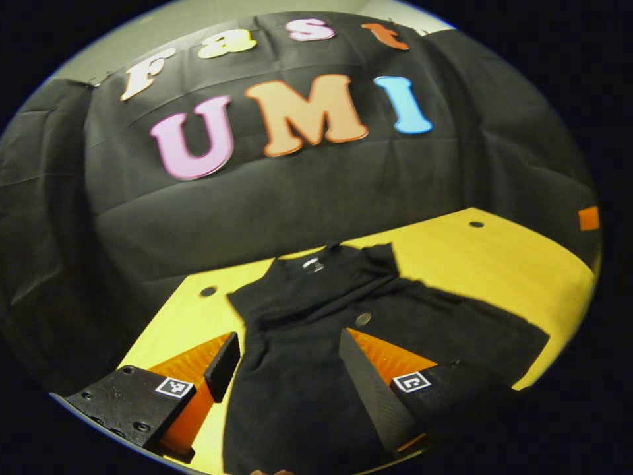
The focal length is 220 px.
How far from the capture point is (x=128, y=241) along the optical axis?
56.0cm

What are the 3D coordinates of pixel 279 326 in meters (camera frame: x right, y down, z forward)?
(-0.056, 0.166, 0.313)

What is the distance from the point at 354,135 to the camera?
1.919 ft

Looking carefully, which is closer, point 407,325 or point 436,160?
point 407,325

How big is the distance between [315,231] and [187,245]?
1.441ft

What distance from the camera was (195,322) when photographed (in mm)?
350

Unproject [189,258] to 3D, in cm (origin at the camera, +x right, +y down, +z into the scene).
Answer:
(-44.0, 8.6, 63.0)

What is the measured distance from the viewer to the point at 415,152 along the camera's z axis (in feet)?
2.05

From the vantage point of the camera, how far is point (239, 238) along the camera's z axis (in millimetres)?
637

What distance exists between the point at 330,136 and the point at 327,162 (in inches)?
3.87

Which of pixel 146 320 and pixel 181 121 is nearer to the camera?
pixel 181 121

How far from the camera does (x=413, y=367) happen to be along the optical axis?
7.6cm

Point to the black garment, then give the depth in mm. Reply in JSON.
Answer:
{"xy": [325, 329], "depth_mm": 295}

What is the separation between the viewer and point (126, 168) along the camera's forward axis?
0.48 m

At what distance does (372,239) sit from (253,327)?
0.47m

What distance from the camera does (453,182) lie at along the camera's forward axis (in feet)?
2.22

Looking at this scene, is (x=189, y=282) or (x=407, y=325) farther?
(x=189, y=282)

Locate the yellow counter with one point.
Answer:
(496, 264)

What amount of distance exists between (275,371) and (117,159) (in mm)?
900
